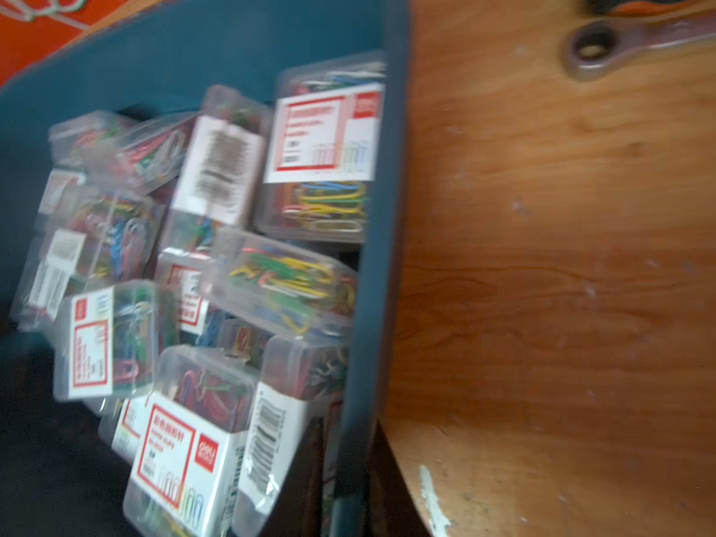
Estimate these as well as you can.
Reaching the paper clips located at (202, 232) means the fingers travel 7.4 centimeters left, 3.2 centimeters up and 8.0 centimeters forward.
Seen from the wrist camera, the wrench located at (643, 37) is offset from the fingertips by 12.3 centimeters right.
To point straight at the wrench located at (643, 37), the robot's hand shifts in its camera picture up.
